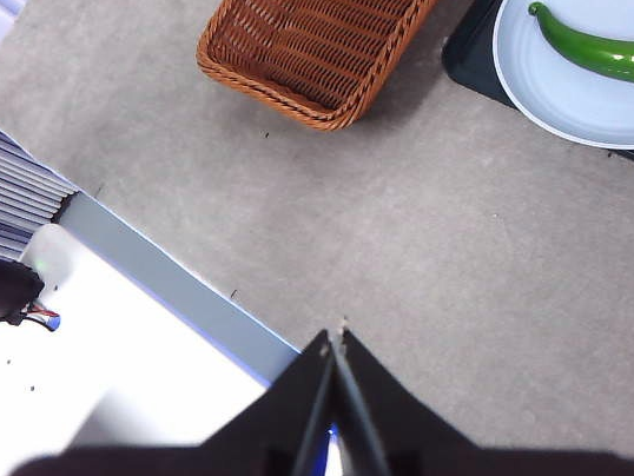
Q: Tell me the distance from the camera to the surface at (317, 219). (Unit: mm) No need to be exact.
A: 475
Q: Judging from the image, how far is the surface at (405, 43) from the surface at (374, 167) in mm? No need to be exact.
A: 105
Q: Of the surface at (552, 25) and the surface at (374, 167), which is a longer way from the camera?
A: surface at (374, 167)
